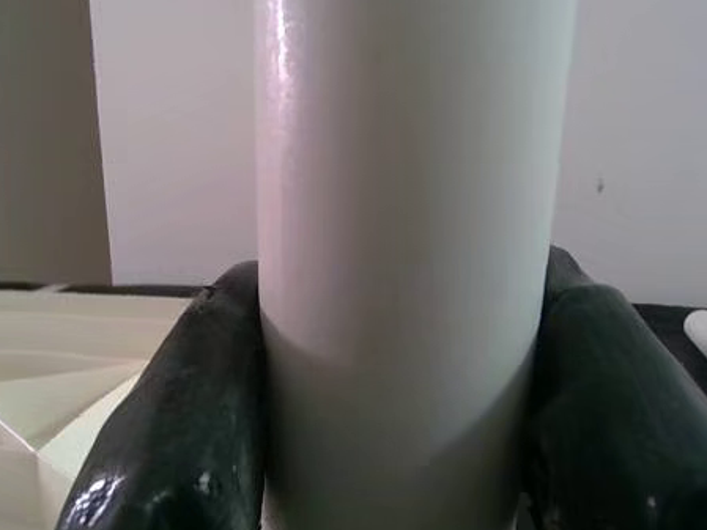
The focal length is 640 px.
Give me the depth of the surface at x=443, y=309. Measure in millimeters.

64 millimeters from the camera.

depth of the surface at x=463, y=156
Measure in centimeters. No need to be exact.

6 centimeters, roughly.

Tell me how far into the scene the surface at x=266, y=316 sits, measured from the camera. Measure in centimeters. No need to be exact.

The depth is 7 centimeters.

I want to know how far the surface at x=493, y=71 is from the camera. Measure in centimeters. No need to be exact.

I'd estimate 6 centimeters.

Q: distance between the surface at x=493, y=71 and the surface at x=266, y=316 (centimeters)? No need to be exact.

Looks like 4 centimeters.

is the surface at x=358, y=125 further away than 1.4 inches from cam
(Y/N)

Y

